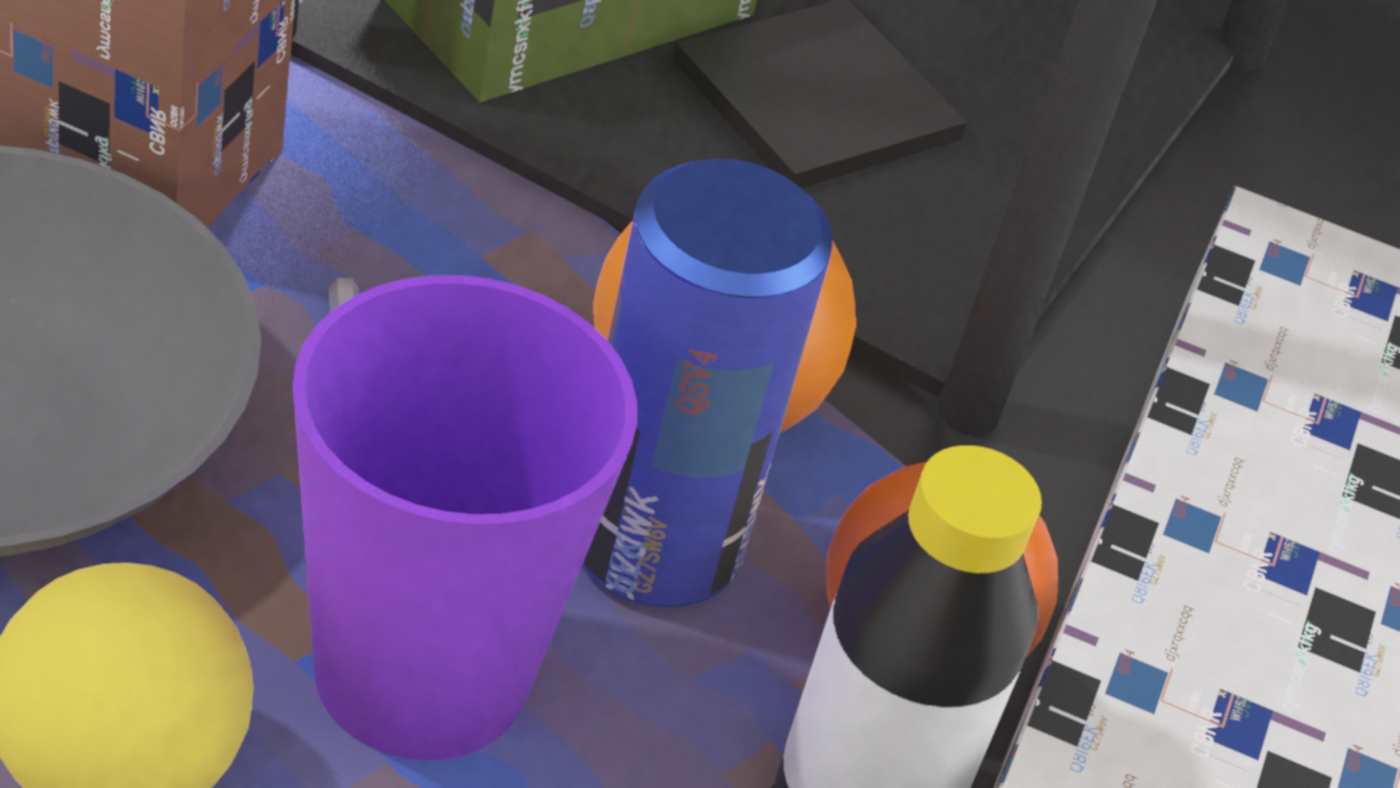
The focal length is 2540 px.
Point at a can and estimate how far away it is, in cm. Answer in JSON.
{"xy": [705, 371], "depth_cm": 67.3}
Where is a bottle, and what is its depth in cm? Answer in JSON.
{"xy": [923, 635], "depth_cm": 62.5}
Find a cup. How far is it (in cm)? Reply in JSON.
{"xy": [457, 439], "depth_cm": 69.6}
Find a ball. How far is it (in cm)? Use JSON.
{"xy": [122, 683], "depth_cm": 61.9}
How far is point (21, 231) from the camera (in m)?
0.780
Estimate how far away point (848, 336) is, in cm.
77.2
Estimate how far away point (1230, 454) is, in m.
0.758
